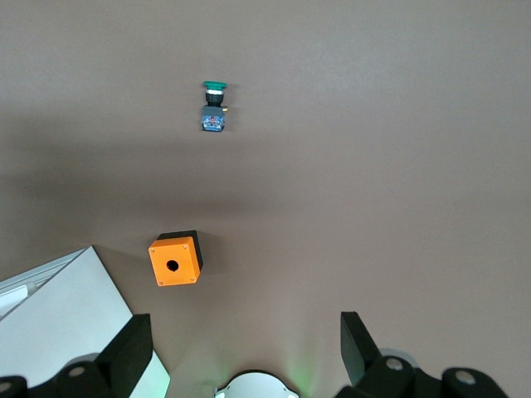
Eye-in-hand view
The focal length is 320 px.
<question>In this picture, the orange box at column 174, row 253 is left of the gripper or right?
A: right B: left</question>
<answer>B: left</answer>
<question>Would the orange box remain out ahead of the end effector after it moves 70 cm forward?
A: Yes B: No</question>
<answer>B: No</answer>
